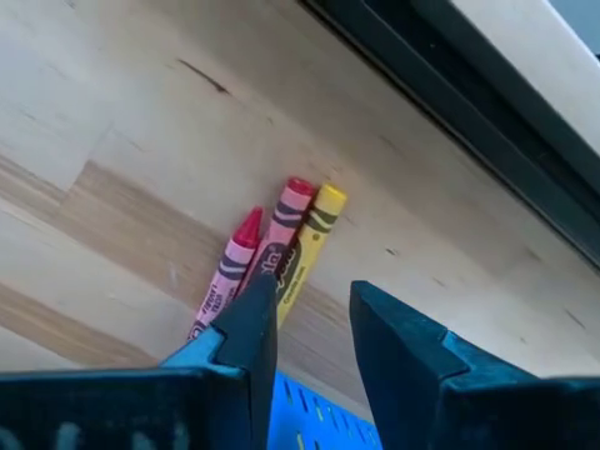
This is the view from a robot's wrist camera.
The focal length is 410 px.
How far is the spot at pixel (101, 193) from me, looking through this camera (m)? Estimated at 0.121 m.
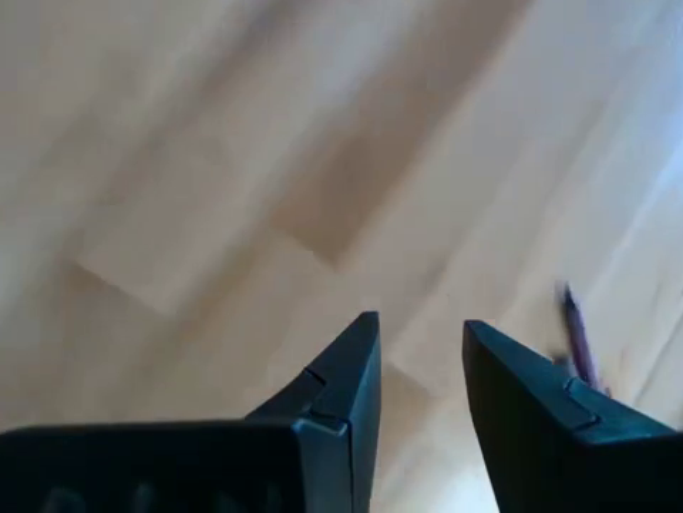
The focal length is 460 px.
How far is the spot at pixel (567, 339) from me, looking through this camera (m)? Estimated at 0.250 m.
